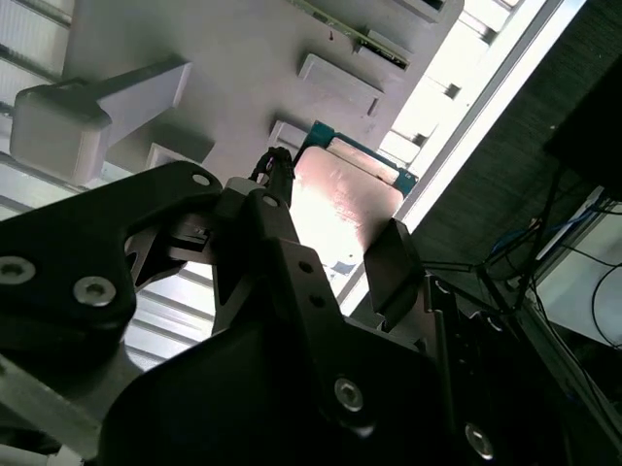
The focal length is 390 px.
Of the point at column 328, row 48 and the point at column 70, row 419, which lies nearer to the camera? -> The point at column 70, row 419 is closest.
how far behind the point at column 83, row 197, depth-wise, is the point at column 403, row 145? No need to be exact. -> 205 mm farther.
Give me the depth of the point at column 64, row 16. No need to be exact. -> I'd say 247 mm.
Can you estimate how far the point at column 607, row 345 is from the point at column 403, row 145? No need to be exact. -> Approximately 1548 mm.
